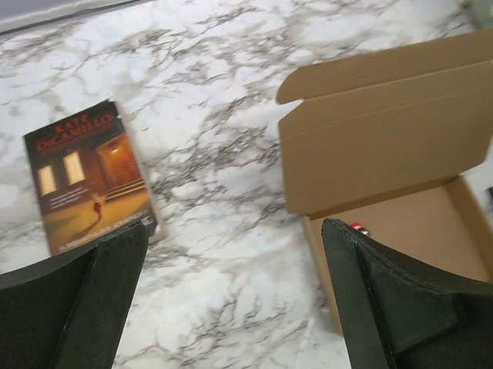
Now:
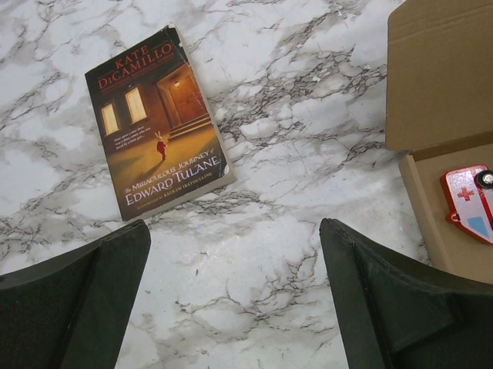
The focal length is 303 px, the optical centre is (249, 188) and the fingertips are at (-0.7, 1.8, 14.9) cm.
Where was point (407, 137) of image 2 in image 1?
[302, 202]
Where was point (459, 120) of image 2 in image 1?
[338, 190]
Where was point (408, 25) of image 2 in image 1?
[293, 128]
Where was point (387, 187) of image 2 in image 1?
[293, 241]
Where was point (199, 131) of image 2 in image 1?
[133, 193]
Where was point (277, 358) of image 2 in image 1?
out of view
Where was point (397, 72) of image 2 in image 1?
[289, 158]
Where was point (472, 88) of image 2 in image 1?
[345, 169]
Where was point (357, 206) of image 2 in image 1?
[269, 257]
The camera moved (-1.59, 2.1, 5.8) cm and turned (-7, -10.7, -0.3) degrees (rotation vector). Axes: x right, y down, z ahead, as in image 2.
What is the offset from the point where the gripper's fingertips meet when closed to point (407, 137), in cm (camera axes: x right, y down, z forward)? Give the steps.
In image 1: (302, 202)
Lens distortion: small
Without the rotation = (302, 202) rotated by (7, 10.7, 0.3) degrees = (363, 165)
Disparity in x = 363 - 407 = -44 px
Pixels from centre = 363 - 249 = 114 px
Depth = (focal length * move right - pixels from centre * move ahead) / disparity = (303 * (-1.59) - 114 * 5.8) / (-44) = (-481.77 - 661.2) / (-44) = -1142.97 / (-44) = 26.0 cm
Right of the camera = (x - centre x) * depth / focal length = (407 - 249) * 26.0 / 303 = 13.6 cm
Down from the camera = (y - centre y) * depth / focal length = (137 - 188) * 26.0 / 303 = -4.4 cm
From the fingertips = (right, down, depth) - fingertips = (13.6, -4.4, 26.0) - (-0.7, 1.8, 14.9) = (14.3, -6.2, 11.1) cm
Between the fingers? no
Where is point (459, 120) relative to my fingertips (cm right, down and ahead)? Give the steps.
In image 1: (338, 190)
Lens distortion: small
Without the rotation = (338, 190) rotated by (7, 10.7, 0.3) degrees = (405, 152)
Disparity in x = 405 - 459 = -54 px
Pixels from centre = 405 - 249 = 156 px
Depth = (focal length * move right - pixels from centre * move ahead) / disparity = (303 * (-1.59) - 156 * 5.8) / (-54) = (-481.77 - 904.8) / (-54) = -1386.57 / (-54) = 25.7 cm
Right of the camera ≈ 18.1 cm
Down from the camera ≈ -5.9 cm
From the fingertips = (right, down, depth) - fingertips = (18.1, -5.9, 25.7) - (-0.7, 1.8, 14.9) = (18.8, -7.7, 10.8) cm
Between the fingers? no
